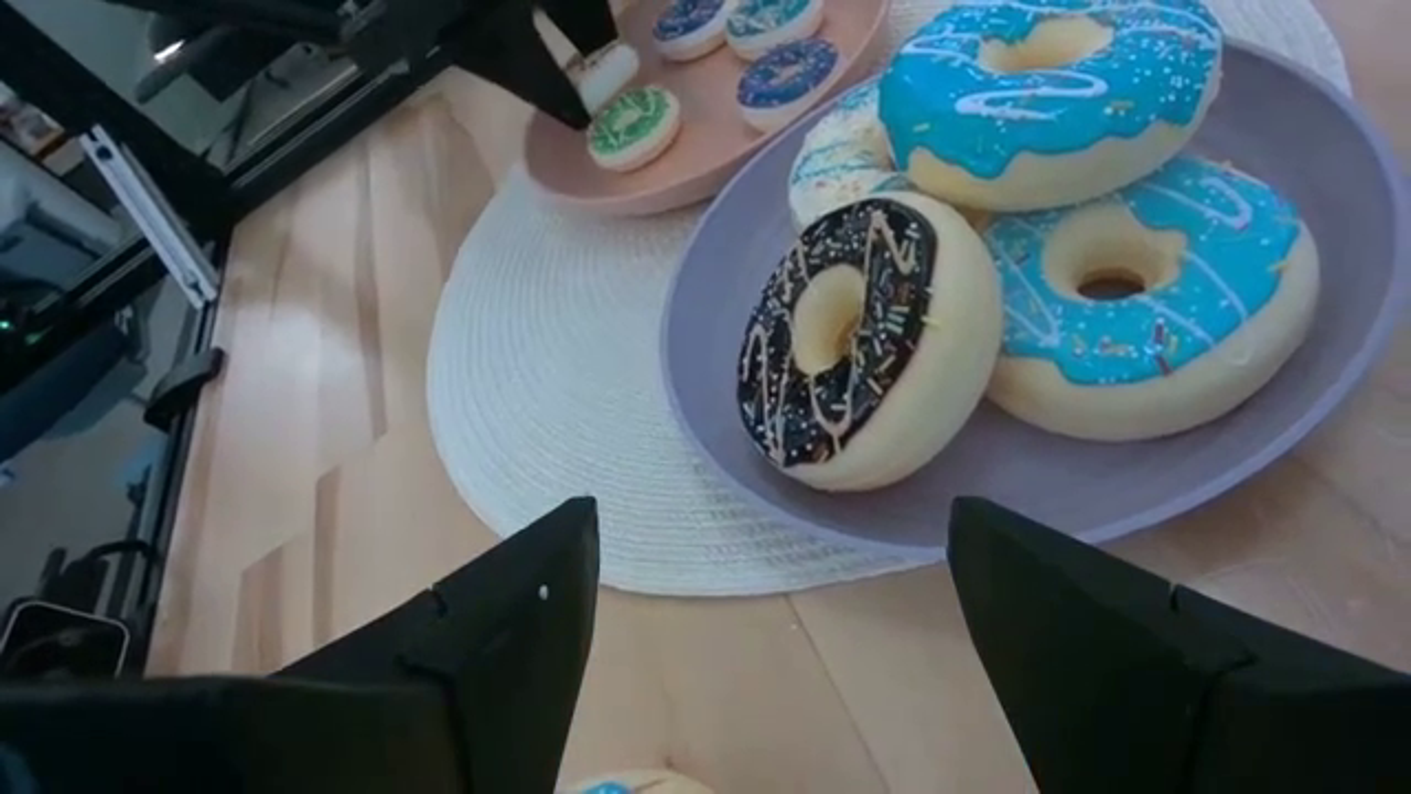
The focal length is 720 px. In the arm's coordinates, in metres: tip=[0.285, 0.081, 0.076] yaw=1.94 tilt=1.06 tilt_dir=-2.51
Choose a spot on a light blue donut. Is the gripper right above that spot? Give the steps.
Light blue donut: at (1125, 340)
Going straight down, the gripper lands at: (902, 678)
Gap right in the picture ≈ 0.068 m
Gap up in the picture ≈ 0.059 m
Picture right, in the arm's axes = (cos(yaw), sin(yaw)) = (cos(1.94), sin(1.94)) = (-0.361, 0.933)
Picture up, in the arm's axes = (-sin(yaw), cos(yaw)) = (-0.933, -0.361)
Move = gap right · picture right + gap up · picture up = 0.068 · (-0.361, 0.933) + 0.059 · (-0.933, -0.361) = (-0.080, 0.042) m
New position = tip + move = (0.285, 0.081) + (-0.080, 0.042) = (0.205, 0.123) m
Length of the move = √((-0.080)² + 0.042²) = 0.090 m
Lined up (within 0.02 m)? 0.090 ≥ 0.02, so no
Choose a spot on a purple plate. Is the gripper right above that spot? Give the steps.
Purple plate: at (1290, 131)
Going straight down, the gripper lands at: (902, 678)
Gap right in the picture ≈ 0.128 m
Gap up in the picture ≈ 0.122 m
Picture right, in the arm's axes = (cos(yaw), sin(yaw)) = (cos(1.94), sin(1.94)) = (-0.361, 0.933)
Picture up, in the arm's axes = (-sin(yaw), cos(yaw)) = (-0.933, -0.361)
Move = gap right · picture right + gap up · picture up = 0.128 · (-0.361, 0.933) + 0.122 · (-0.933, -0.361) = (-0.160, 0.075) m
New position = tip + move = (0.285, 0.081) + (-0.160, 0.075) = (0.125, 0.156) m
Length of the move = √((-0.160)² + 0.075²) = 0.177 m
Lined up (within 0.02 m)? 0.177 ≥ 0.02, so no
